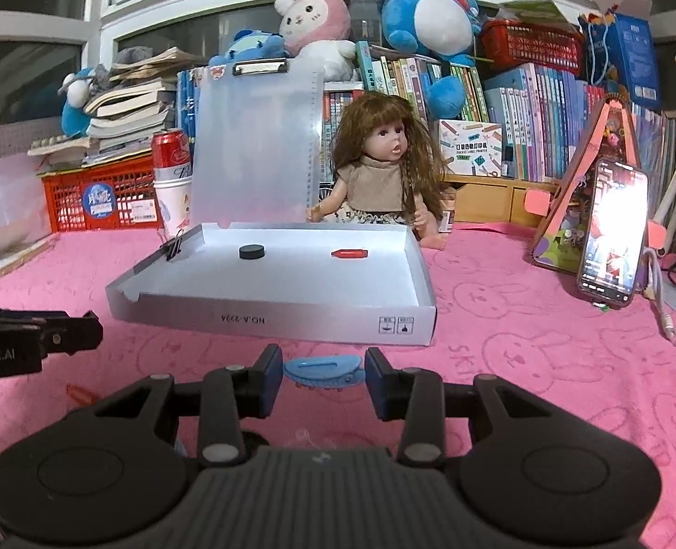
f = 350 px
Prompt: Is the long-haired doll at 384,170 or is the lit phone at 614,234 the farther one from the camera?
Response: The long-haired doll.

Prompt: What's the length of the vector from the spot at pixel 571,81 to the long-haired doll at 384,170? Roughly is fine.
Response: ~18 in.

Prompt: distance from camera to the spot at pixel 319,420? Roughly is fine.
Response: ~8 in.

Prompt: Is the black binder clip at 173,250 less than 6.2 in from the camera?
Response: No.

